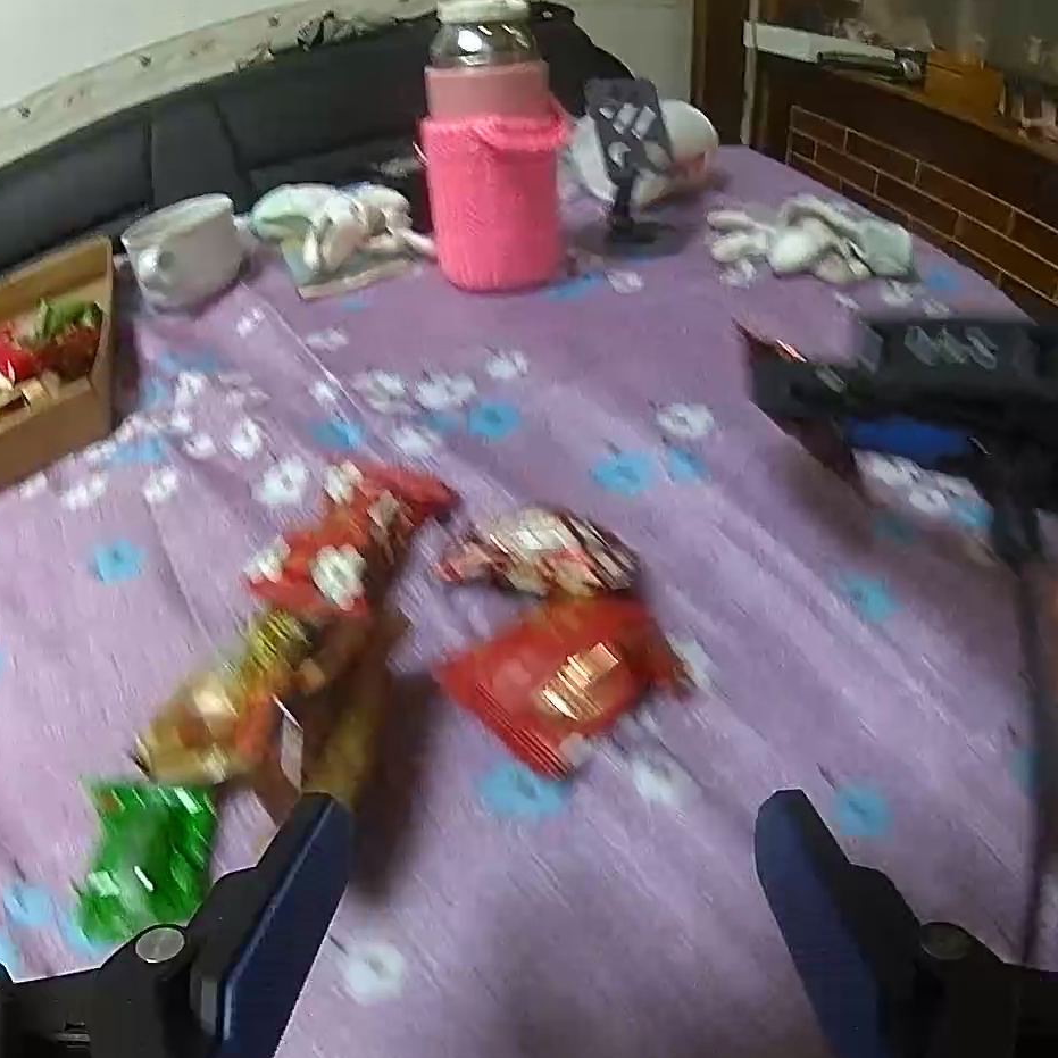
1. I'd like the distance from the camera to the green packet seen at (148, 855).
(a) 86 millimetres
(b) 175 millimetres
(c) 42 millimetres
(b)
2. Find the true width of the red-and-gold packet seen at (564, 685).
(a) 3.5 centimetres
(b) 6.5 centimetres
(b)
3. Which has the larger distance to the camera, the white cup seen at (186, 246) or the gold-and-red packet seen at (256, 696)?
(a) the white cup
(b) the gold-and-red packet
(a)
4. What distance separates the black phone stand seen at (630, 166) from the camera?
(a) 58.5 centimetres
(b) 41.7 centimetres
(b)
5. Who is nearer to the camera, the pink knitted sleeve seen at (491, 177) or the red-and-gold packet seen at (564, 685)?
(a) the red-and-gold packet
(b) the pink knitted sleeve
(a)
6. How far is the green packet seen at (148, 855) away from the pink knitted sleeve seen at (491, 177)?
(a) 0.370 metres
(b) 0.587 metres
(a)
